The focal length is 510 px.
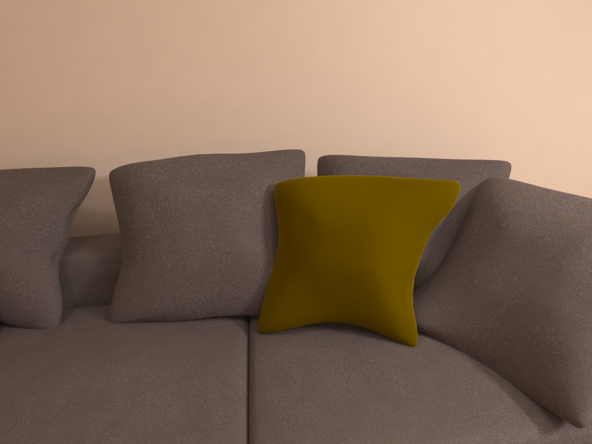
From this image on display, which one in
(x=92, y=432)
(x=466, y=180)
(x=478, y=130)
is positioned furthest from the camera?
(x=478, y=130)

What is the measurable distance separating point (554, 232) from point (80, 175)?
5.67ft

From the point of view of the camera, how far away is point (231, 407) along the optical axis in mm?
1415

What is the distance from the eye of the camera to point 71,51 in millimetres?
2236

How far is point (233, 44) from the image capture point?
7.49 ft

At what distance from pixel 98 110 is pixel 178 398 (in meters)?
1.45

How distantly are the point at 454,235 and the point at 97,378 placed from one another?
127 centimetres

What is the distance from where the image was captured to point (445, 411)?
52.7 inches

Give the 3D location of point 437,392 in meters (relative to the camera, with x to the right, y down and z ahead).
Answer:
(0.39, 0.47, 1.40)

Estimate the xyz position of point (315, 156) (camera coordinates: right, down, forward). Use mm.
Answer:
(93, -317, 2474)

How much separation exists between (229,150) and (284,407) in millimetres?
1364

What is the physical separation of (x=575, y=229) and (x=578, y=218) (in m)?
0.05

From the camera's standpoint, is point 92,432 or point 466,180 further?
point 466,180

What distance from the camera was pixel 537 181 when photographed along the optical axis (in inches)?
103

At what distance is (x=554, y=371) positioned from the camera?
131cm

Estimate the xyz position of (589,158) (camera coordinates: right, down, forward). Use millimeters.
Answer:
(1487, -321, 2598)

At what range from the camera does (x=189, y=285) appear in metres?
1.83

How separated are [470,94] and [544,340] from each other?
1.44 metres

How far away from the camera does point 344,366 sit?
60.5 inches

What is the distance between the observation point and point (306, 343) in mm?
1683

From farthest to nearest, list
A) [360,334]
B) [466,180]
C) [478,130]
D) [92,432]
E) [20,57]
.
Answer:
[478,130], [20,57], [466,180], [360,334], [92,432]

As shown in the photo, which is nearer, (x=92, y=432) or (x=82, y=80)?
(x=92, y=432)

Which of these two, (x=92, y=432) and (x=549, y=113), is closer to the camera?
(x=92, y=432)
